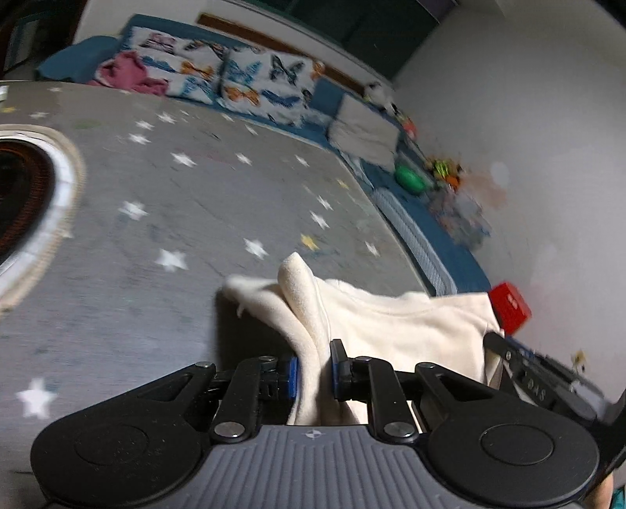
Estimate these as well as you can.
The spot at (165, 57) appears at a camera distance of 106.7 cm.
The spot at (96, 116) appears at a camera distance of 26.8 cm.
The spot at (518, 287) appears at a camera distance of 161.2 cm.
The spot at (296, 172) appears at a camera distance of 44.9 cm.
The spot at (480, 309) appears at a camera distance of 25.9 cm.
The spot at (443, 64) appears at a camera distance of 209.9 cm.
